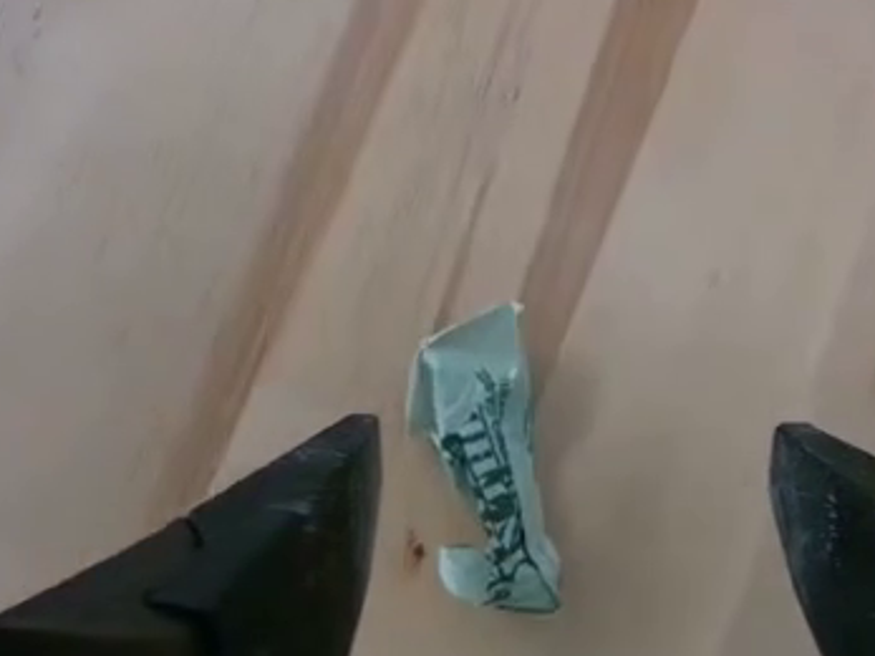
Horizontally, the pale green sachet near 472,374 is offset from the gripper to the left.
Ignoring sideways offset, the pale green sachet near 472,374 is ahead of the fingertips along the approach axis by 2.0 cm.
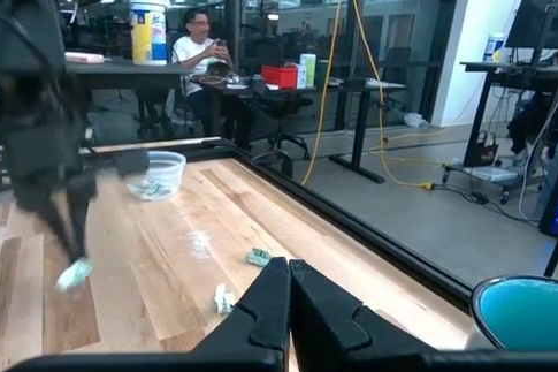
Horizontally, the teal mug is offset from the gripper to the right.
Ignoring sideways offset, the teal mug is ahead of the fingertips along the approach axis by 9.8 cm.
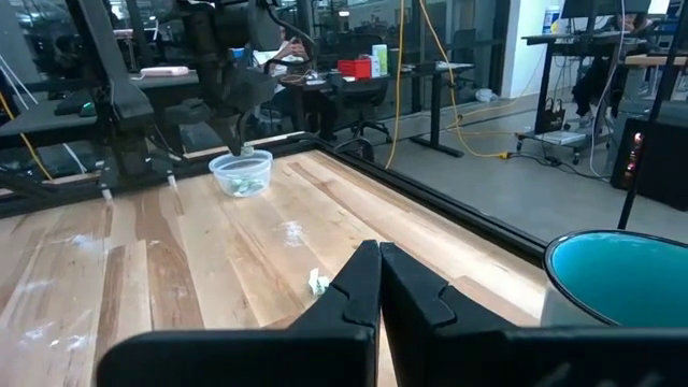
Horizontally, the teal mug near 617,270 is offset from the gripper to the right.
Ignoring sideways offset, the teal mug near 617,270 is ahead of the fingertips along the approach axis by 10.0 cm.
